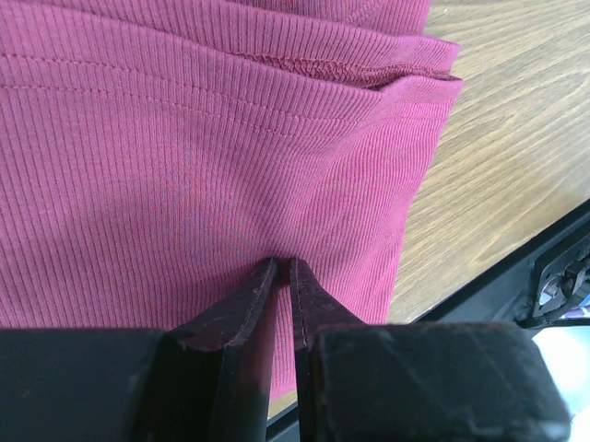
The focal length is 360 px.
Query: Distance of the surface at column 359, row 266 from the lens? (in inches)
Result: Looks like 6.6 inches.
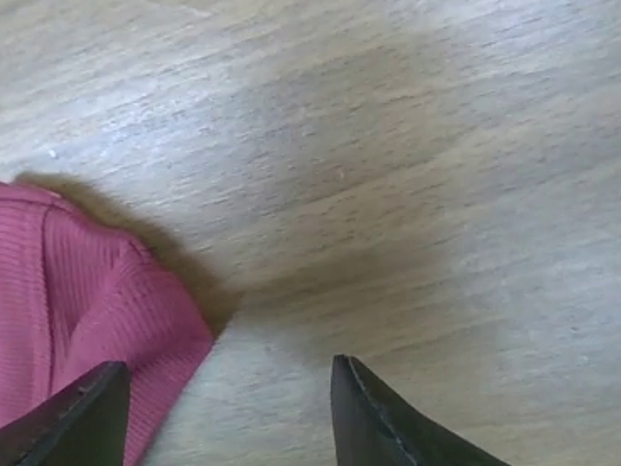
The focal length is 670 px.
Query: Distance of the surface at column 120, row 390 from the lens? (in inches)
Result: Looks like 5.3 inches.
